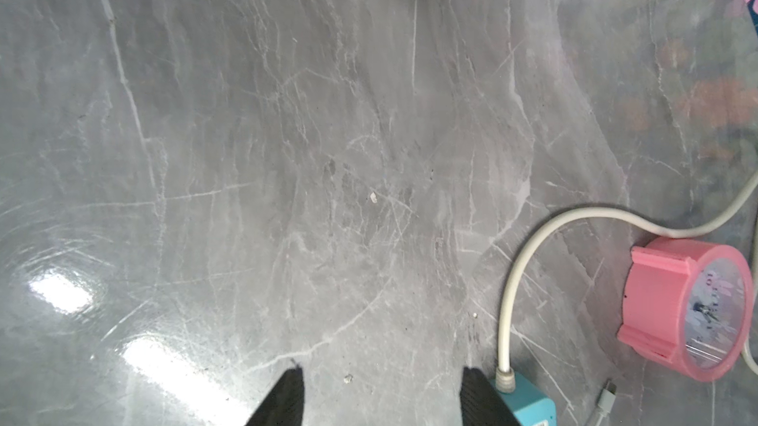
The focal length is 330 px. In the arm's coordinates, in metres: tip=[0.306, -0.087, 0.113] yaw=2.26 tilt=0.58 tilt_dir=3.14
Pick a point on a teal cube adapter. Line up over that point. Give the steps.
Teal cube adapter: at (536, 420)
Spot straight below the gripper: (320, 287)
Error right in the image ≈ 0.021 m
Error up in the image ≈ 0.006 m (measured in the arm's xy plane; from this camera angle, the point appears below the landing spot)
Image right, in the arm's axes = (cos(yaw), sin(yaw)) = (cos(2.26), sin(2.26)) = (-0.636, 0.772)
Image up, in the arm's axes = (-sin(yaw), cos(yaw)) = (-0.772, -0.636)
Move = error right × image right + error up × image up = 0.021 × (-0.636, 0.772) + 0.006 × (-0.772, -0.636) = (-0.018, 0.012) m
New position = tip + move = (0.306, -0.087) + (-0.018, 0.012) = (0.288, -0.075) m
Length of the move = √((-0.018)² + 0.012²) = 0.022 m
Lined up to begin with (within 0.02 m)? 0.022 ≥ 0.02, so no
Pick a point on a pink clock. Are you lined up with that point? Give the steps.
Pink clock: at (689, 284)
Spot straight below the gripper: (320, 287)
Error right in the image ≈ 0.266 m
Error up in the image ≈ -0.014 m
Image right, in the arm's axes = (cos(yaw), sin(yaw)) = (cos(2.26), sin(2.26)) = (-0.636, 0.772)
Image up, in the arm's axes = (-sin(yaw), cos(yaw)) = (-0.772, -0.636)
Move = error right × image right + error up × image up = 0.266 × (-0.636, 0.772) + (-0.014) × (-0.772, -0.636) = (-0.158, 0.214) m
New position = tip + move = (0.306, -0.087) + (-0.158, 0.214) = (0.148, 0.127) m
Length of the move = √((-0.158)² + 0.214²) = 0.266 m
Lined up (within 0.02 m)? 0.266 ≥ 0.02, so no
